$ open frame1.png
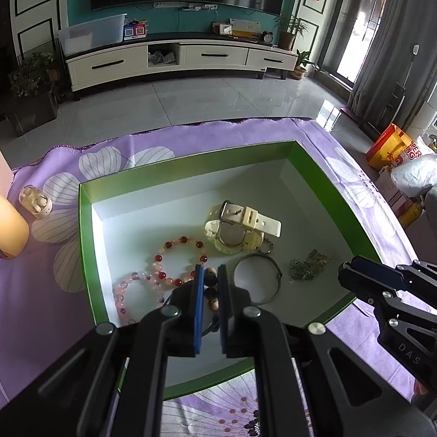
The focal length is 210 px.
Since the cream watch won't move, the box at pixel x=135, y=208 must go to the right in the image to meet it.
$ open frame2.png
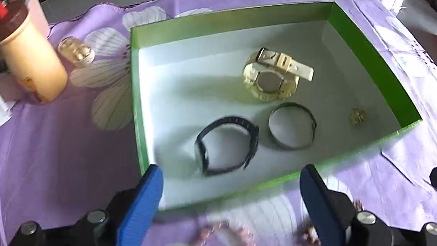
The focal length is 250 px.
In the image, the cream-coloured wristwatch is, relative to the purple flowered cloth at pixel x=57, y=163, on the right.
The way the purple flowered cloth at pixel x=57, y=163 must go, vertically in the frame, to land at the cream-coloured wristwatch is up.
